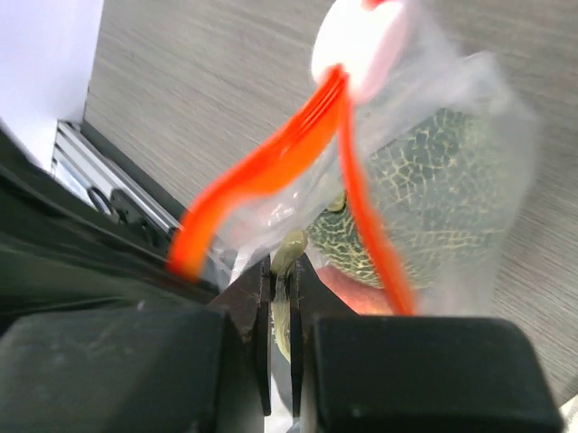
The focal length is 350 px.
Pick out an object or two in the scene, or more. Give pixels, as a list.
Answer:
- bumpy green ball [424,198]

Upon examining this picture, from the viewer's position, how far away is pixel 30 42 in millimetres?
521

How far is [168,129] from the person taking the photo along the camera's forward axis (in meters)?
0.445

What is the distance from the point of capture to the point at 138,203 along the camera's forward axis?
49.5 cm

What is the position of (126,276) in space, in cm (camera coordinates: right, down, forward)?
(-5.2, 1.9, 11.1)

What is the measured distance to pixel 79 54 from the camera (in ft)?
1.821

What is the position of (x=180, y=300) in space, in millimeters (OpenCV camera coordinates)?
(-38, 29, 123)

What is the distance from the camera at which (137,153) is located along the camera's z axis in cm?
49.1

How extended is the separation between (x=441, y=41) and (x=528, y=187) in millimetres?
118

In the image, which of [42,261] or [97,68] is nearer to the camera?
[42,261]

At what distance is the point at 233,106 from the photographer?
379mm

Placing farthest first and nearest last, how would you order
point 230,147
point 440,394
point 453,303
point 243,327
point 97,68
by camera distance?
point 97,68, point 230,147, point 453,303, point 243,327, point 440,394

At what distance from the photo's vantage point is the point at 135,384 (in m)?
0.030

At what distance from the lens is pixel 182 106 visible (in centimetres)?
42.6

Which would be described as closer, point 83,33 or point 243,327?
point 243,327

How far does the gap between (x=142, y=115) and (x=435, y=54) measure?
0.381 m

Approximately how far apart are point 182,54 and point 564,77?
0.372 m

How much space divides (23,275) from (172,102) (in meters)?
0.376
